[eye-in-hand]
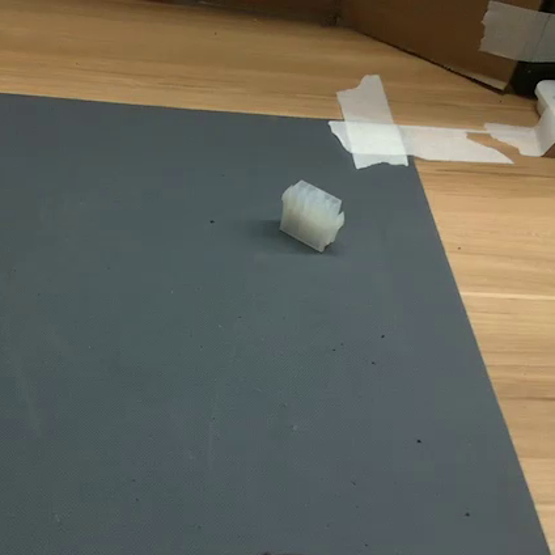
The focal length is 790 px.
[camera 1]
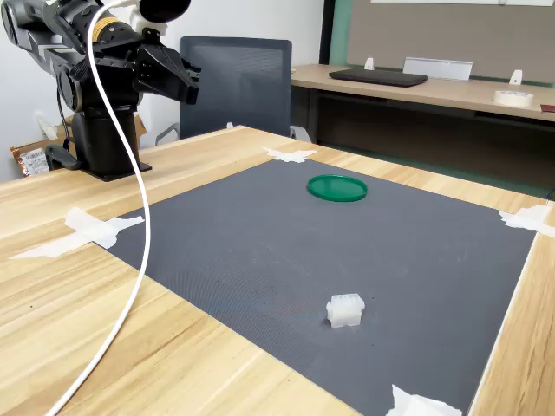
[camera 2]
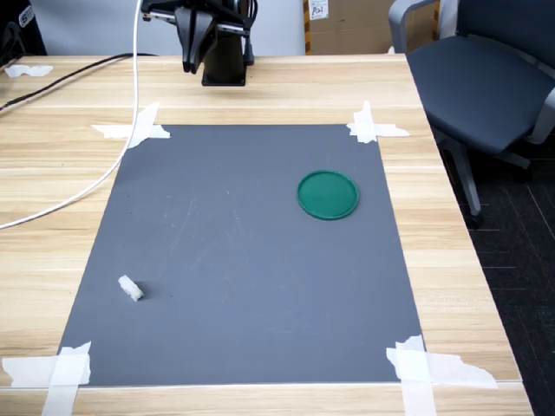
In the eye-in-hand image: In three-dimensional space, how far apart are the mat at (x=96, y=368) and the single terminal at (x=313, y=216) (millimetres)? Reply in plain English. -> The distance of the mat at (x=96, y=368) from the single terminal at (x=313, y=216) is about 124 mm.
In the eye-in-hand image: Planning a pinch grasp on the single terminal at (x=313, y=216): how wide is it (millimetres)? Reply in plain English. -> The single terminal at (x=313, y=216) is approximately 31 mm in width.
